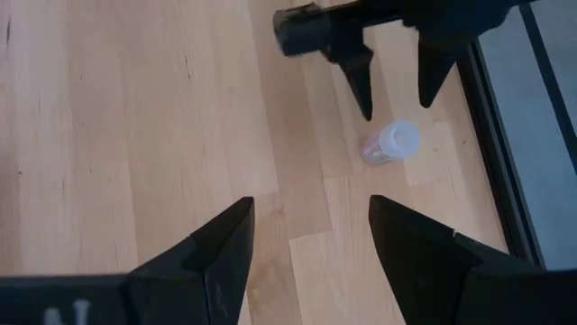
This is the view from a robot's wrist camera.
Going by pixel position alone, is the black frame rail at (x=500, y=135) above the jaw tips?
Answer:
Yes.
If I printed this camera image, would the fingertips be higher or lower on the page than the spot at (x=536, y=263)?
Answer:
In the camera image, the fingertips appear higher than the spot at (x=536, y=263).
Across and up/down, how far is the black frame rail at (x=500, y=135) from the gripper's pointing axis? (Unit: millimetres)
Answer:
To line the gripper up with the black frame rail at (x=500, y=135) in its own frame, it should move 229 mm right and 30 mm down.
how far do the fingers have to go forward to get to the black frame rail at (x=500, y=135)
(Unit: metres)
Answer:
0.221 m in the pointing direction.
